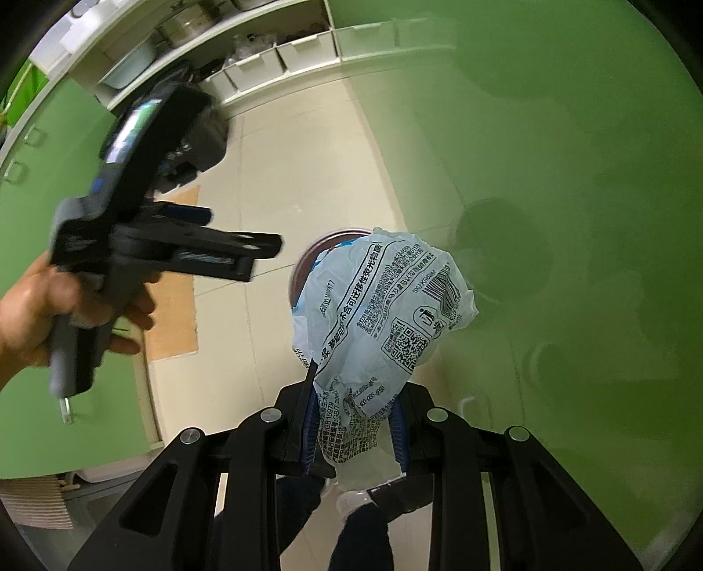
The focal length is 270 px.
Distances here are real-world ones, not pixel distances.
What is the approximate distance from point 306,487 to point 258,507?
0.600m

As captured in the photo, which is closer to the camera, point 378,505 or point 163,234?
point 163,234

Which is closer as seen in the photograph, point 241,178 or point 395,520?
point 395,520

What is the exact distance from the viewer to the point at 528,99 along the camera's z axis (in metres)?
0.079

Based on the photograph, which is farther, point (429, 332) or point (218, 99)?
point (218, 99)

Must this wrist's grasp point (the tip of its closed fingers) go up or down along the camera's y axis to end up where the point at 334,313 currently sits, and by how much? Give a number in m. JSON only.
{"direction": "up", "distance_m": 0.030}

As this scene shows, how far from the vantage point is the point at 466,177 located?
0.195 meters

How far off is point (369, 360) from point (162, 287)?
3.077 ft

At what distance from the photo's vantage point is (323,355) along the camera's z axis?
0.105 meters

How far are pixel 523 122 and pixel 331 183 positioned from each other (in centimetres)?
68.4

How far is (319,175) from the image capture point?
2.388 feet

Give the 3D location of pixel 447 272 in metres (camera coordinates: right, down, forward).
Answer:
(0.040, -0.011, 0.112)

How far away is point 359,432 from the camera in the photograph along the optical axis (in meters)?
0.105

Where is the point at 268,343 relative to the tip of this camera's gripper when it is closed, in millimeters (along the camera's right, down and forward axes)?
(-221, 78, 529)

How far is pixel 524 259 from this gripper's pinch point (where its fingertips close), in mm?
123

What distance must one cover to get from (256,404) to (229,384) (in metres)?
0.097

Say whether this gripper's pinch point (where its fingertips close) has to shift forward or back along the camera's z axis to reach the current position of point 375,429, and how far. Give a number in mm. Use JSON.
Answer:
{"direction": "back", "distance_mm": 20}

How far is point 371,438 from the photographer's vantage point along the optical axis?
0.108 meters

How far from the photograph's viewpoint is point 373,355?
3.93 inches

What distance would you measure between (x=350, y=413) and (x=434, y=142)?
0.851 ft

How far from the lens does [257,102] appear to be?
84.5 cm

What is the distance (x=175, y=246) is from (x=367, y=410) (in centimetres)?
11.8

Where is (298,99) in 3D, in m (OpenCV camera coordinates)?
(-0.219, -0.769, 0.821)

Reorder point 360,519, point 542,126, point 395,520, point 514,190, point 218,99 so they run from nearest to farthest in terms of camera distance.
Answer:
point 542,126 → point 514,190 → point 360,519 → point 395,520 → point 218,99

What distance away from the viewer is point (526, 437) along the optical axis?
0.206 ft

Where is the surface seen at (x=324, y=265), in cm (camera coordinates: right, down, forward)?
(-1.4, -1.5, 12.4)

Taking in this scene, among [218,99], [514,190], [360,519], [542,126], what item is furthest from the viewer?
[218,99]
